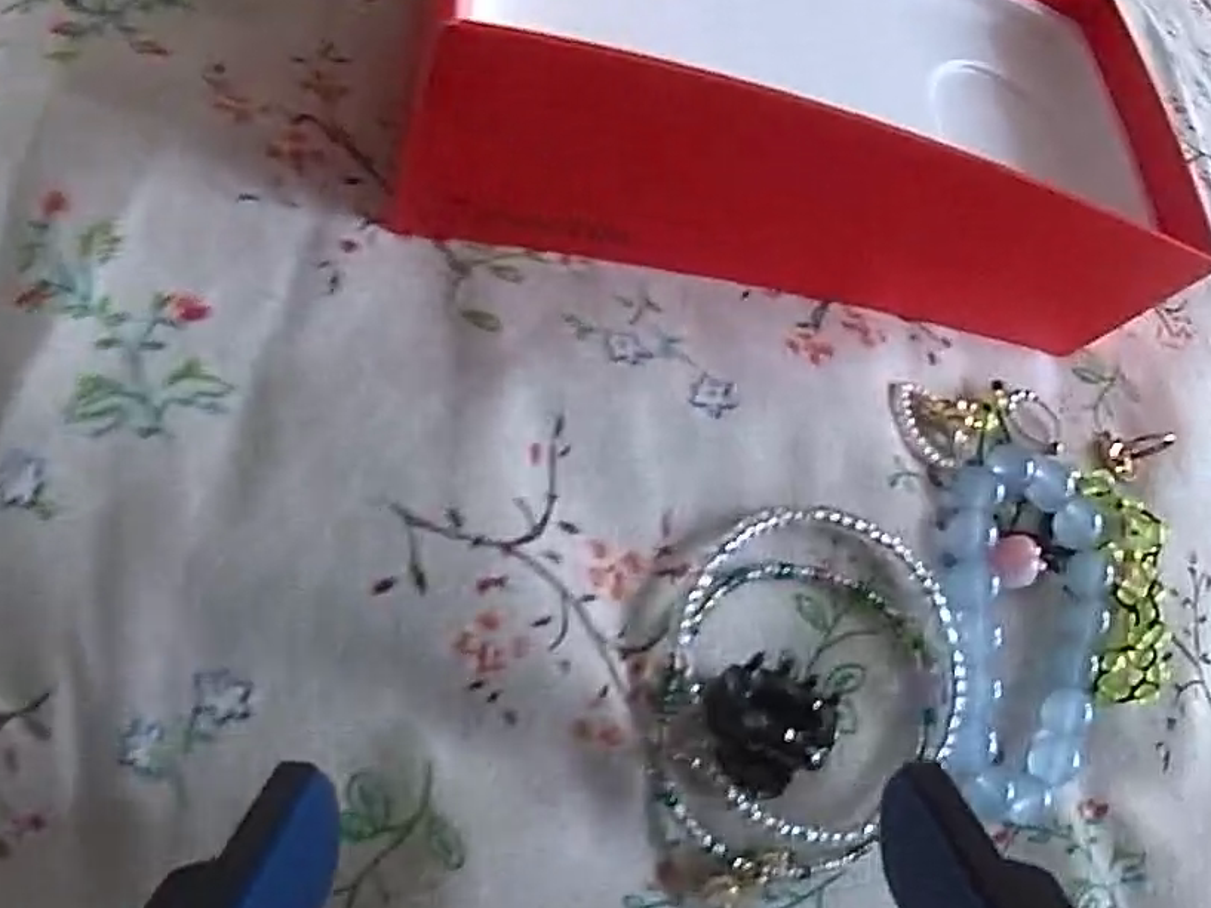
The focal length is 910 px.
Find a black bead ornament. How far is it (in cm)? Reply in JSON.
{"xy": [770, 730], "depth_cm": 15.6}
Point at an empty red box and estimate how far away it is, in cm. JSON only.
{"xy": [790, 193], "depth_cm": 15.6}
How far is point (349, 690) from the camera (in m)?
0.136
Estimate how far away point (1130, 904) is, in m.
0.172
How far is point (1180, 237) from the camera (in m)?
0.180
